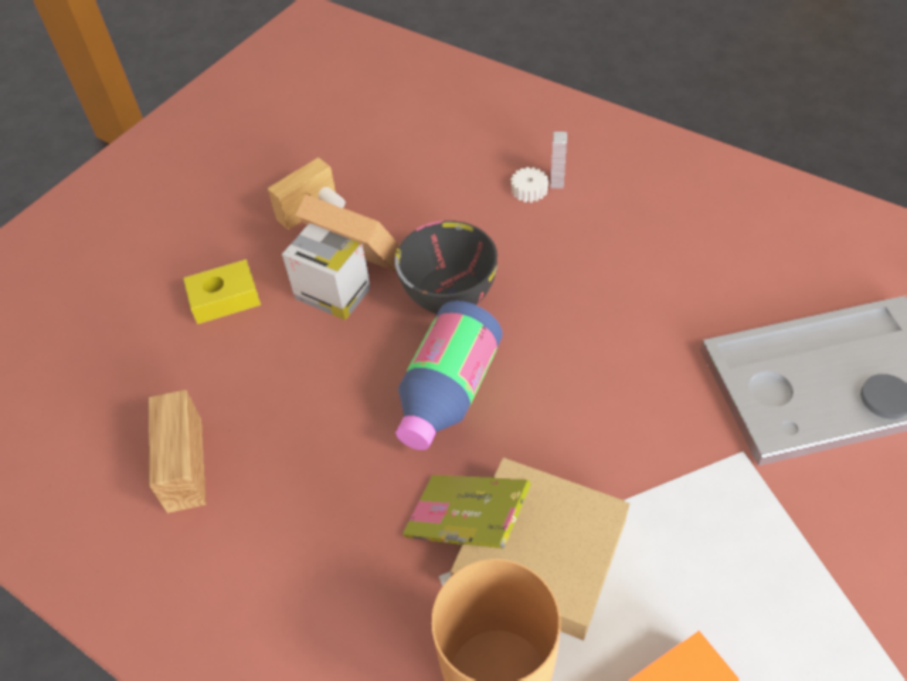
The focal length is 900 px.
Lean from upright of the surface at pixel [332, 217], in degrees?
65

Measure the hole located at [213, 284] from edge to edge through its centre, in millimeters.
22

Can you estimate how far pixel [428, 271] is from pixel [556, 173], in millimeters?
182

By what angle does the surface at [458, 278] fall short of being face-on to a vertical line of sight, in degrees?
0

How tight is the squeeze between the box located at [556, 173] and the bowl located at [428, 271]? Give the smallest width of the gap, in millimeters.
133

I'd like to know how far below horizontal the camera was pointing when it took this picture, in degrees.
53

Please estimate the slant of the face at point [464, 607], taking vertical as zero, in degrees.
2

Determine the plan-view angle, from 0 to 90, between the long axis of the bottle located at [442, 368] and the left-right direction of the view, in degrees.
67

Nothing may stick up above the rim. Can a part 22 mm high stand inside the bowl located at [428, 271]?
yes

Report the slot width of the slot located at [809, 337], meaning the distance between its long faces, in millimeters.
29

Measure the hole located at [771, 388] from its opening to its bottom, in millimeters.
7

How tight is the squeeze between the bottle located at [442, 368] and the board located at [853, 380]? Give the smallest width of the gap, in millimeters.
184

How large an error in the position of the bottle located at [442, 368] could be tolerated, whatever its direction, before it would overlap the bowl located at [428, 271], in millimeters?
6

